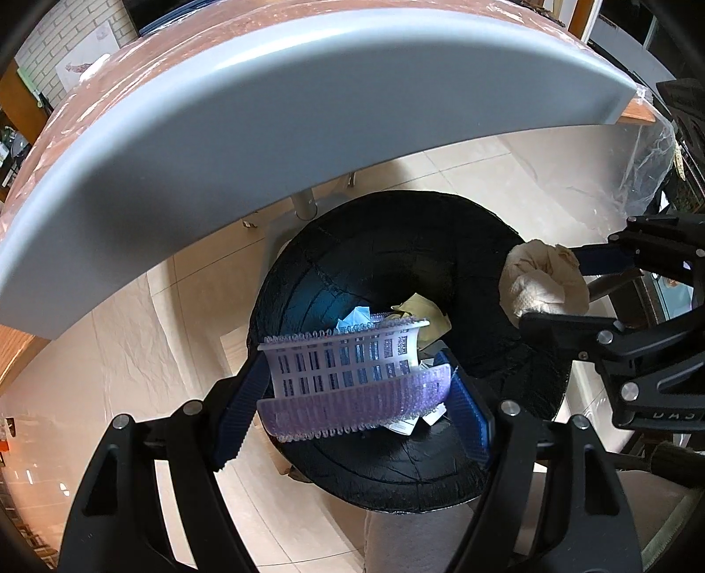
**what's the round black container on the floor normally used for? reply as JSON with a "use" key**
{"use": "holding trash"}

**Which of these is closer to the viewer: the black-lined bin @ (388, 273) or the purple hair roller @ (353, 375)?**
purple hair roller

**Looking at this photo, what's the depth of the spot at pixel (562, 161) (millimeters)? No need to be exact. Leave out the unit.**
834

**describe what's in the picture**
A black gripper holds a purple slotted plastic piece over a round black bin with scraps in it, while another gripper on the right holds a crumpled beige wad, all beside a table edge above a tiled floor.

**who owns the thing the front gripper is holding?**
Can't tell who owns it from the photo.

